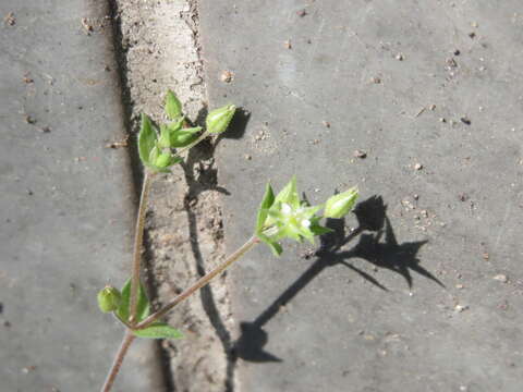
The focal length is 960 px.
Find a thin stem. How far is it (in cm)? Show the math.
Pixel: (138, 245)
Endpoints: (131, 323), (146, 170)
Apparent span = √((146 - 131)² + (323 - 170)²) = 154 px
Actual span ≈ 1.4 cm
Distance = focal length · actual span / apparent span = 960 · 1.4 / 154 = 8.7 cm
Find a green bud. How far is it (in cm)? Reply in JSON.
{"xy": [341, 204], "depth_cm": 8.4}
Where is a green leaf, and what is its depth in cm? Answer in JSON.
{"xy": [146, 139], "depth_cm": 8.5}
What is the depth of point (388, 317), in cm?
9.0
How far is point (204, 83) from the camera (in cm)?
9.0
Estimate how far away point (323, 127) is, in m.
0.089
